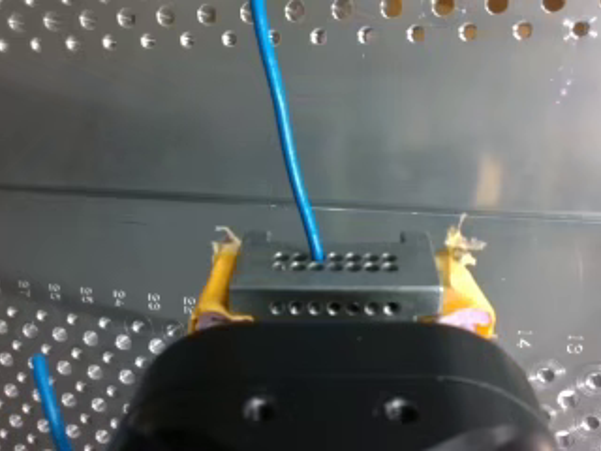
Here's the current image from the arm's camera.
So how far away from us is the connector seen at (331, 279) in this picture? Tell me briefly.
Roughly 11.0 cm from the viewpoint.
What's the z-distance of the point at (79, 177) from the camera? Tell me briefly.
28.8 cm from the camera.
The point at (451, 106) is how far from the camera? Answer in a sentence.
It's 22.3 cm away.
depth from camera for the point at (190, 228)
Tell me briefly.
27.5 cm.
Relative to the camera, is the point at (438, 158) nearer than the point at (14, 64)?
Yes
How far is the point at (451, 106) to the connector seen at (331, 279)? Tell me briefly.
Just about 13.9 cm.
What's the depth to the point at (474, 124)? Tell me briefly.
Somewhere near 22.2 cm.
